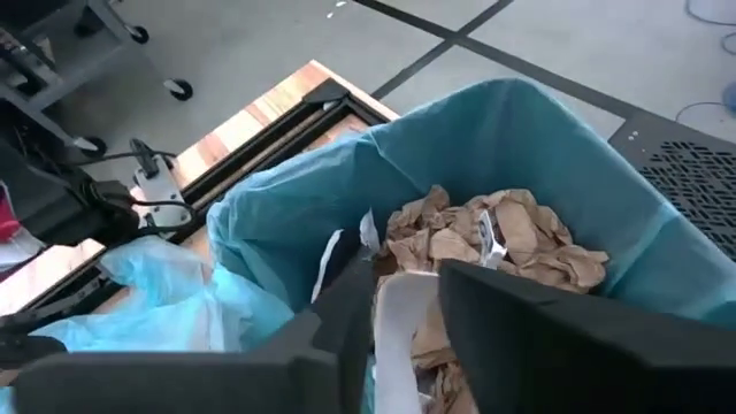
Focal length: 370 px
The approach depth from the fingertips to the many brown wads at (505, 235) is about 93 millimeters.
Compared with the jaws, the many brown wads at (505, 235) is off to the right.
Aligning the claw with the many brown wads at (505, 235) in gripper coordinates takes 65 millimeters to the right and 30 millimeters down.
